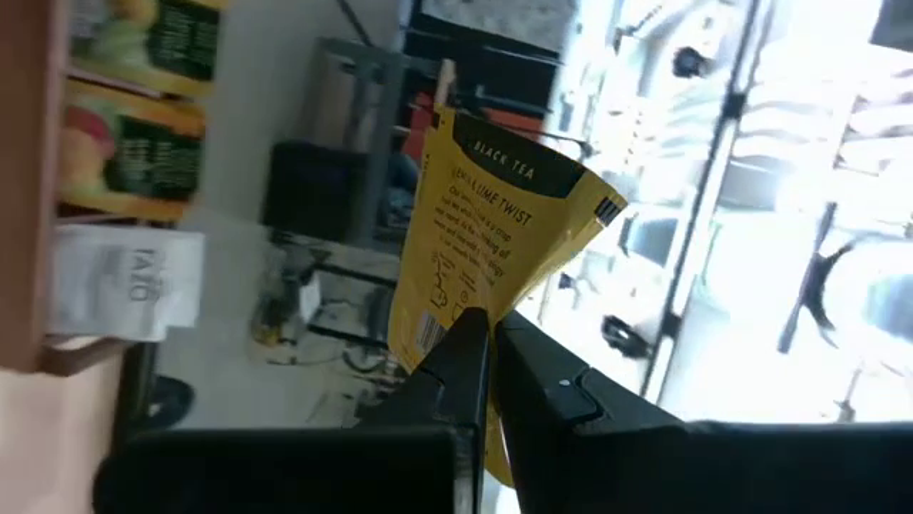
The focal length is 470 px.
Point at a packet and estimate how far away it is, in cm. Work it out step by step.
Location: (131, 136)
Opposite edges: (116, 213), (140, 96)
Size in the image = sqrt((140 - 116)^2 + (213 - 96)^2) = 119 px
Physical size ≈ 6.8 cm
Depth = focal length * physical size / size in the image = 470 * 6.8 / 119 = 26.9 cm
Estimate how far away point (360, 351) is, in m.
3.677
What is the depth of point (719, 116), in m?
2.934
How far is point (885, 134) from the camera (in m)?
2.211
